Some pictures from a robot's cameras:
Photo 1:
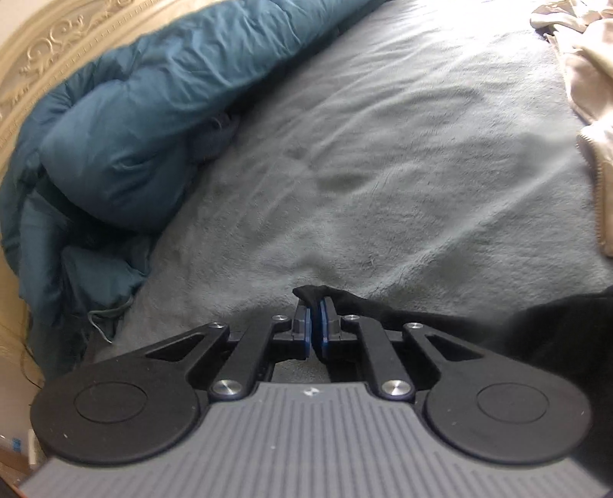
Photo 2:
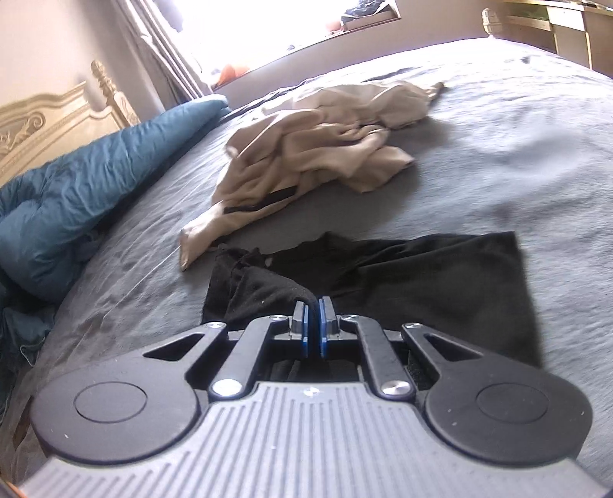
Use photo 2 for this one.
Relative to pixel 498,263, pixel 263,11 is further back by 152.3 centimetres.
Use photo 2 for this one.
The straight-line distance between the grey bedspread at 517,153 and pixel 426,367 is 32.0 centimetres.
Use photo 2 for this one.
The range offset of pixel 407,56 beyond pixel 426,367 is 76.1 centimetres.
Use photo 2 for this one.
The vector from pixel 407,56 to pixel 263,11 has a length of 160.7 centimetres.
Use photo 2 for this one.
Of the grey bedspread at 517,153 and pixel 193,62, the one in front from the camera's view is the grey bedspread at 517,153.
